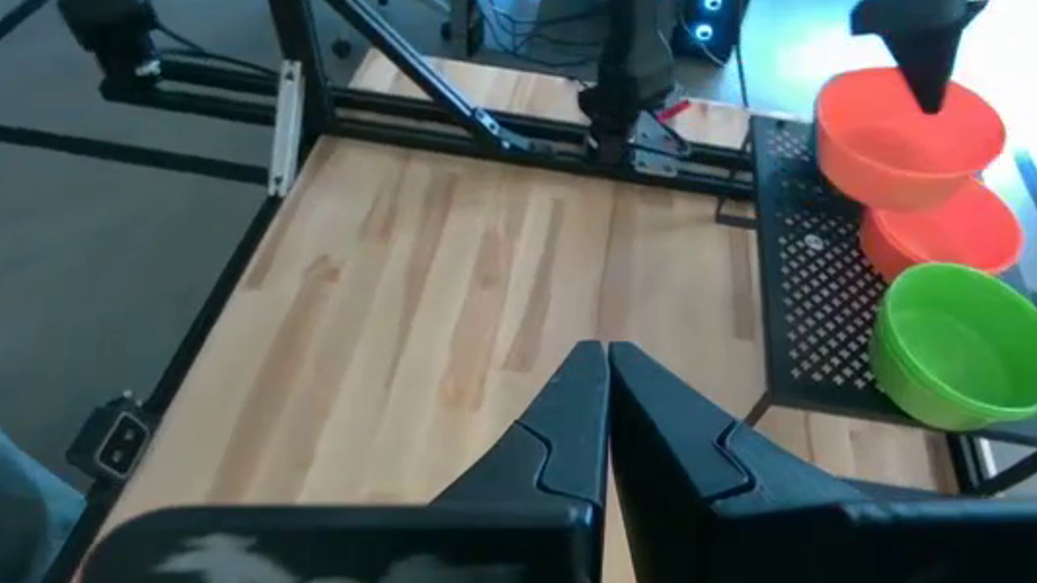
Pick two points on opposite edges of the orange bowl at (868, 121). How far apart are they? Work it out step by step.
Actual size ≈ 14.4 cm
Edge pixels: (817, 139), (1004, 139)
Size in pixels = 1004 − 817 = 187 px
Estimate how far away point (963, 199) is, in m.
0.521
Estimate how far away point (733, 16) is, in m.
2.250
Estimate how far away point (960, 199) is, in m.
0.521
